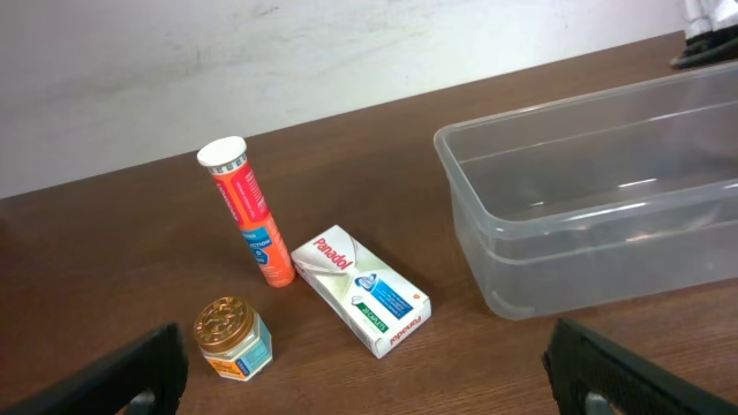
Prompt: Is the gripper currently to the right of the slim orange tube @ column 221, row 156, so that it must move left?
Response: Yes.

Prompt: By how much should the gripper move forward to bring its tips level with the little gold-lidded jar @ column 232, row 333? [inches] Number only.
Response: 4.4

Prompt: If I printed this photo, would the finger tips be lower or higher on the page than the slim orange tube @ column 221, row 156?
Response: Lower.

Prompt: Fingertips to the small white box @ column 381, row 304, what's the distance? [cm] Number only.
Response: 17.6

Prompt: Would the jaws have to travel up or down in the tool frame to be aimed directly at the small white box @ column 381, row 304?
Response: down

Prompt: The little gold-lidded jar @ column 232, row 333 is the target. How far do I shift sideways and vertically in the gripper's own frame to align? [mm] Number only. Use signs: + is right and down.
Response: (-89, 108)

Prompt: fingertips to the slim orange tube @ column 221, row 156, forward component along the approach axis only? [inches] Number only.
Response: 6.8

